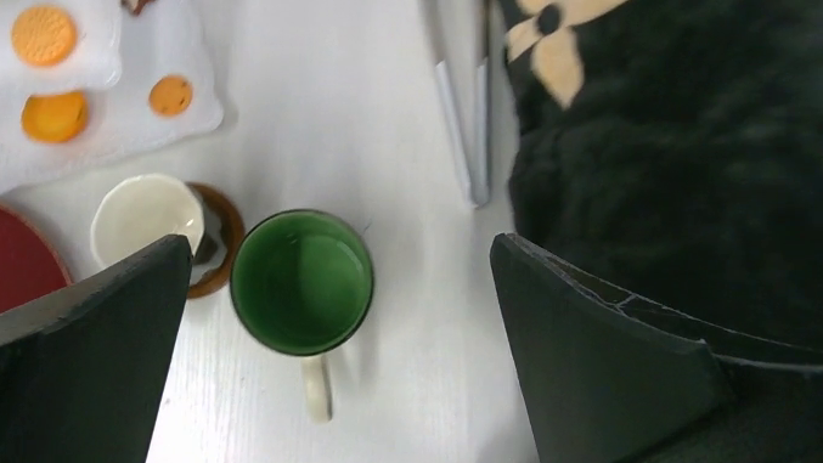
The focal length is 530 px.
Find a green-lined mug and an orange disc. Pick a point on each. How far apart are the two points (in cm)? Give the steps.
Green-lined mug: pixel (303, 264), depth ≈ 47.2 cm
Orange disc: pixel (45, 24), depth ≈ 39.8 cm
Gap across the image ≈ 27.2 cm
Depth gap = 47.2 − 39.8 = 7.4 cm
Straight-line distance = √(gap across the image² + depth gap²) = √(27.2² + 7.4²) = 28.2 cm
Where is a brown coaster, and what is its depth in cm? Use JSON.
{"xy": [213, 280], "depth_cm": 47.7}
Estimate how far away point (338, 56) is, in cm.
53.5
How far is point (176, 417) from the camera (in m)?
0.46
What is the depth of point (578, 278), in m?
0.11
